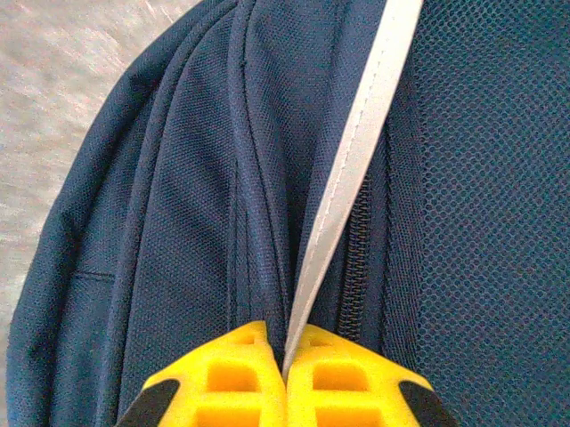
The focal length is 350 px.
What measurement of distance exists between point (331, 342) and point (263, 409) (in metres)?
0.03

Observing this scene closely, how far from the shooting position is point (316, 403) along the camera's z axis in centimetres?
5.7

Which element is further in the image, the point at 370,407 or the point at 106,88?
the point at 106,88

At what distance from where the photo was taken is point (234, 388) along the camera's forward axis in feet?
0.24

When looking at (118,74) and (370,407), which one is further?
(118,74)

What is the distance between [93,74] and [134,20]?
58 millimetres

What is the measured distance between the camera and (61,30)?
30.7 cm

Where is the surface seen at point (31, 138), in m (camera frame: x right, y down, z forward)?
(-0.221, -0.062, 0.297)

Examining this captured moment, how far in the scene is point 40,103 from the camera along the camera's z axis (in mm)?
300

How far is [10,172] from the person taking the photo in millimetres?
295

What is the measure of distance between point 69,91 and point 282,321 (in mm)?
313

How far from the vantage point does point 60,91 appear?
0.979 feet

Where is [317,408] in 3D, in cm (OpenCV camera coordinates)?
(0.5, 3.2, 5.6)

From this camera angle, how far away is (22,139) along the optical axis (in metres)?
0.30

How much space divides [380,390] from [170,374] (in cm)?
3.9

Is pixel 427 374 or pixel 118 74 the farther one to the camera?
pixel 118 74

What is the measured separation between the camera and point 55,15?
0.31 metres
